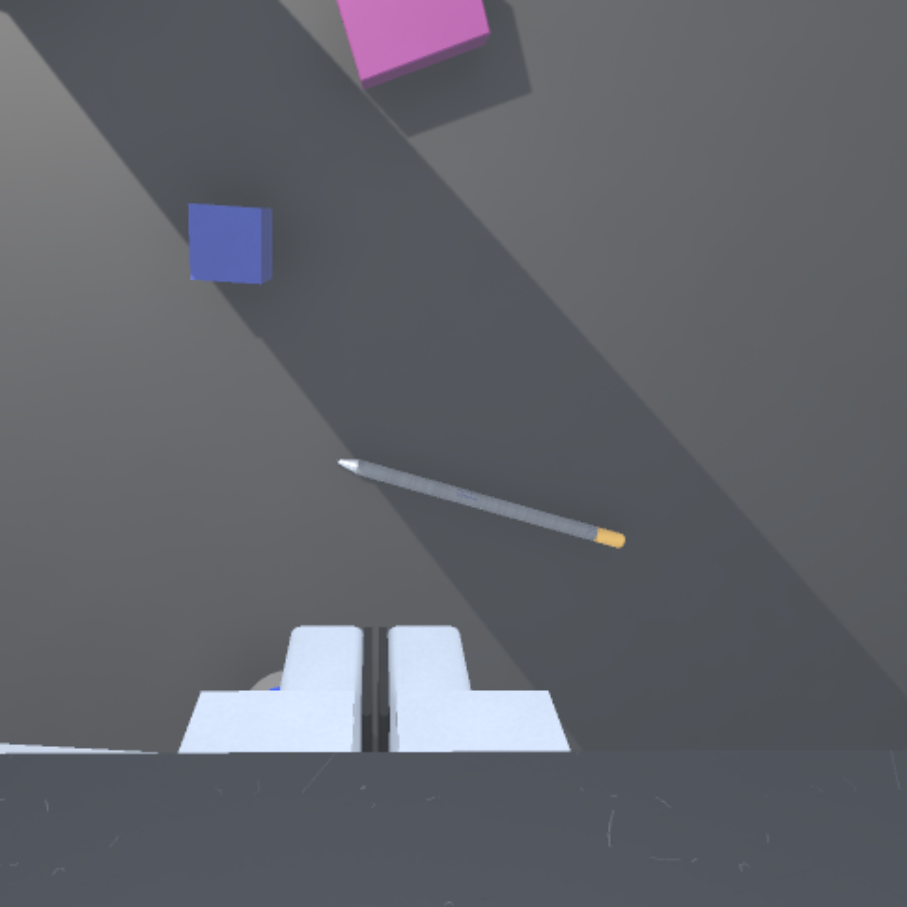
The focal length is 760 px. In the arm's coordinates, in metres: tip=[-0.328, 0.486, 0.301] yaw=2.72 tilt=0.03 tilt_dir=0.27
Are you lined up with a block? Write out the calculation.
Block: pixel (409, 32)
Spot straight below the gripper: (386, 398)
Error right in the picture ≈ 0.008 m
Error up in the picture ≈ 0.142 m
Picture right, in the arm's axes = (cos(yaw), sin(yaw)) = (cos(2.72), sin(2.72)) = (-0.912, 0.409)
Picture up, in the arm's axes = (-sin(yaw), cos(yaw)) = (-0.409, -0.912)
Move = error right · picture right + error up · picture up = 0.008 · (-0.912, 0.409) + 0.142 · (-0.409, -0.912) = (-0.065, -0.126) m
Goal = tip + move = (-0.328, 0.486) + (-0.065, -0.126) = (-0.393, 0.360) m
Length of the move = √((-0.065)² + (-0.126)²) = 0.142 m
Lined up (within 0.02 m)? 0.142 ≥ 0.02, so no
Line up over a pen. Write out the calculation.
Pen: pixel (482, 502)
Spot straight below the gripper: (386, 398)
Error right in the picture ≈ 0.046 m
Error up in the picture ≈ -0.048 m
Picture right, in the arm's axes = (cos(yaw), sin(yaw)) = (cos(2.72), sin(2.72)) = (-0.912, 0.409)
Picture up, in the arm's axes = (-sin(yaw), cos(yaw)) = (-0.409, -0.912)
Move = error right · picture right + error up · picture up = 0.046 · (-0.912, 0.409) + (-0.048) · (-0.409, -0.912) = (-0.022, 0.063) m
Goal = tip + move = (-0.328, 0.486) + (-0.022, 0.063) = (-0.350, 0.549) m
Length of the move = √((-0.022)² + 0.063²) = 0.067 m
Lined up already (within 0.02 m)? 0.067 ≥ 0.02, so no
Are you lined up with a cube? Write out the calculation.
Cube: pixel (230, 243)
Spot straight below the gripper: (386, 398)
Error right in the picture ≈ -0.062 m
Error up in the picture ≈ 0.069 m
Picture right, in the arm's axes = (cos(yaw), sin(yaw)) = (cos(2.72), sin(2.72)) = (-0.912, 0.409)
Picture up, in the arm's axes = (-sin(yaw), cos(yaw)) = (-0.409, -0.912)
Move = error right · picture right + error up · picture up = -0.062 · (-0.912, 0.409) + 0.069 · (-0.409, -0.912) = (0.028, -0.088) m
Goal = tip + move = (-0.328, 0.486) + (0.028, -0.088) = (-0.300, 0.398) m
Length of the move = √(0.028² + (-0.088)²) = 0.092 m
Lined up (within 0.02 m)? 0.092 ≥ 0.02, so no
